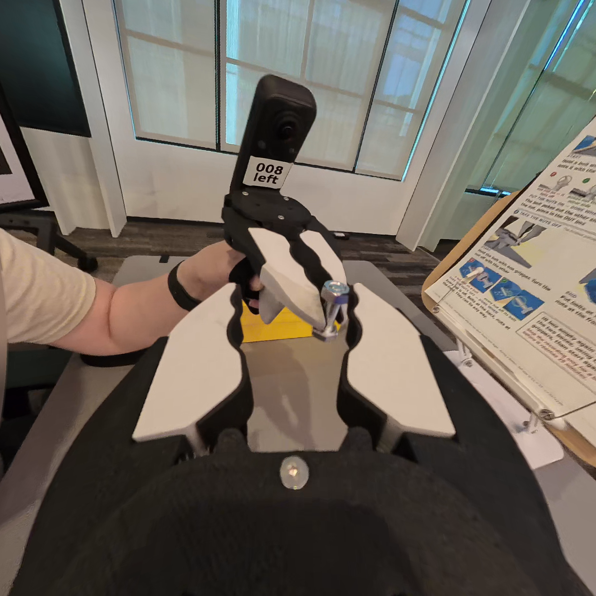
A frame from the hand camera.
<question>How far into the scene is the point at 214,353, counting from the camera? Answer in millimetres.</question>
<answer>In this image, the depth of the point at 214,353 is roughly 84 mm.</answer>
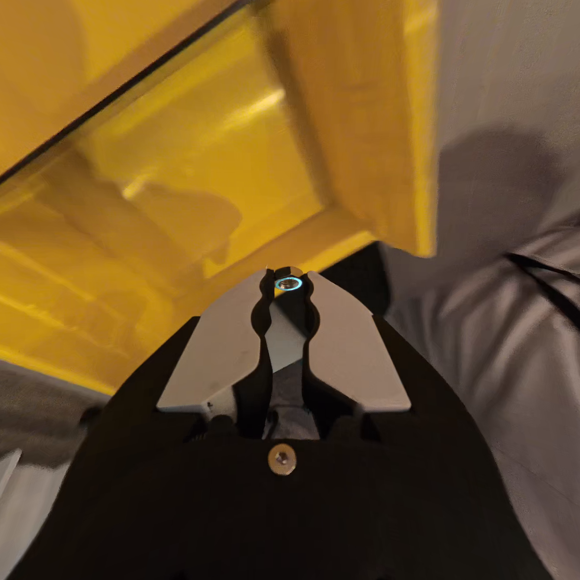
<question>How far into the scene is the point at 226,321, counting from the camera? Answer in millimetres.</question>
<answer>In this image, the depth of the point at 226,321 is roughly 92 mm.</answer>
